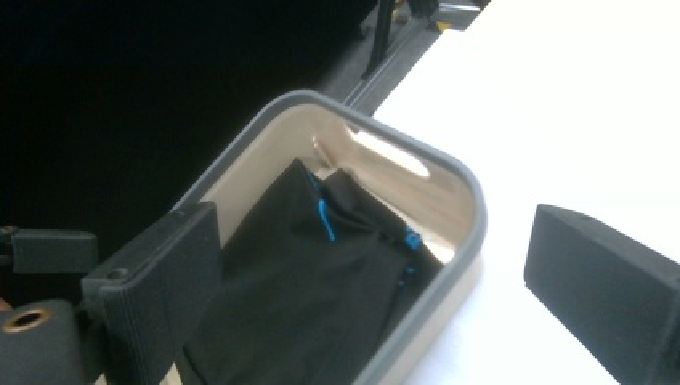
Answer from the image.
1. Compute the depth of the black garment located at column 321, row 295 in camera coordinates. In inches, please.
about 10.2 inches
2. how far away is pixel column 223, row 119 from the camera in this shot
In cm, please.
about 106.3 centimeters
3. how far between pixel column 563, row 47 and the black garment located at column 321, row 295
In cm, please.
about 30.4 centimeters
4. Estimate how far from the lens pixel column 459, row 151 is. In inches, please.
about 11.5 inches
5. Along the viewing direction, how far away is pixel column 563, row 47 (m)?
about 0.312 meters
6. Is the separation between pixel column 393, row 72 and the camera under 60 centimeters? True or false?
false
